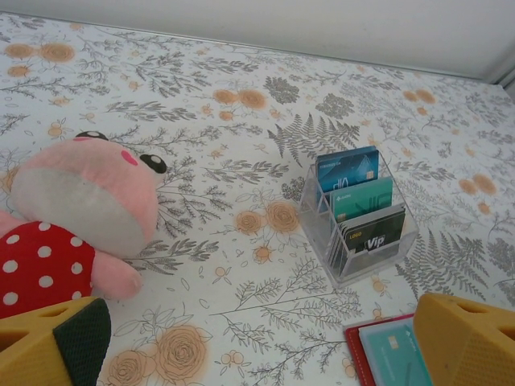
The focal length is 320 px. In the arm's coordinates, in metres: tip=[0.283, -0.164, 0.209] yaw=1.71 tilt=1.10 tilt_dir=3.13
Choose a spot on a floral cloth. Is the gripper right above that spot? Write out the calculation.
Floral cloth: pixel (238, 307)
Going straight down, the gripper lands at: (193, 381)
Error right in the picture ≈ 0.036 m
Error up in the picture ≈ 0.061 m
Picture right, in the arm's axes = (cos(yaw), sin(yaw)) = (cos(1.71), sin(1.71)) = (-0.139, 0.990)
Picture up, in the arm's axes = (-sin(yaw), cos(yaw)) = (-0.990, -0.139)
Move = error right × picture right + error up × picture up = 0.036 × (-0.139, 0.990) + 0.061 × (-0.990, -0.139) = (-0.065, 0.027) m
Goal = tip + move = (0.283, -0.164) + (-0.065, 0.027) = (0.218, -0.137) m
Length of the move = √((-0.065)² + 0.027²) = 0.070 m
Lined up (within 0.02 m)? 0.070 ≥ 0.02, so no
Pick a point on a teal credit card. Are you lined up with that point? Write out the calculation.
Teal credit card: pixel (355, 201)
Going straight down, the gripper lands at: (193, 381)
Error right in the picture ≈ 0.148 m
Error up in the picture ≈ 0.162 m
Picture right, in the arm's axes = (cos(yaw), sin(yaw)) = (cos(1.71), sin(1.71)) = (-0.139, 0.990)
Picture up, in the arm's axes = (-sin(yaw), cos(yaw)) = (-0.990, -0.139)
Move = error right × picture right + error up × picture up = 0.148 × (-0.139, 0.990) + 0.162 × (-0.990, -0.139) = (-0.181, 0.124) m
Goal = tip + move = (0.283, -0.164) + (-0.181, 0.124) = (0.102, -0.040) m
Length of the move = √((-0.181)² + 0.124²) = 0.219 m
Lined up (within 0.02 m)? 0.219 ≥ 0.02, so no
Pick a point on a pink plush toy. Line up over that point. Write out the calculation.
Pink plush toy: pixel (84, 195)
Going straight down, the gripper lands at: (193, 381)
Error right in the picture ≈ -0.098 m
Error up in the picture ≈ 0.108 m
Picture right, in the arm's axes = (cos(yaw), sin(yaw)) = (cos(1.71), sin(1.71)) = (-0.139, 0.990)
Picture up, in the arm's axes = (-sin(yaw), cos(yaw)) = (-0.990, -0.139)
Move = error right × picture right + error up × picture up = -0.098 × (-0.139, 0.990) + 0.108 × (-0.990, -0.139) = (-0.093, -0.112) m
Goal = tip + move = (0.283, -0.164) + (-0.093, -0.112) = (0.190, -0.276) m
Length of the move = √((-0.093)² + (-0.112)²) = 0.146 m
Lined up already (within 0.02 m)? 0.146 ≥ 0.02, so no
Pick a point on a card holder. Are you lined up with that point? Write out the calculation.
Card holder: pixel (346, 267)
Going straight down, the gripper lands at: (193, 381)
Error right in the picture ≈ 0.135 m
Error up in the picture ≈ 0.095 m
Picture right, in the arm's axes = (cos(yaw), sin(yaw)) = (cos(1.71), sin(1.71)) = (-0.139, 0.990)
Picture up, in the arm's axes = (-sin(yaw), cos(yaw)) = (-0.990, -0.139)
Move = error right × picture right + error up × picture up = 0.135 × (-0.139, 0.990) + 0.095 × (-0.990, -0.139) = (-0.113, 0.120) m
Goal = tip + move = (0.283, -0.164) + (-0.113, 0.120) = (0.170, -0.044) m
Length of the move = √((-0.113)² + 0.120²) = 0.165 m
Lined up (within 0.02 m)? 0.165 ≥ 0.02, so no
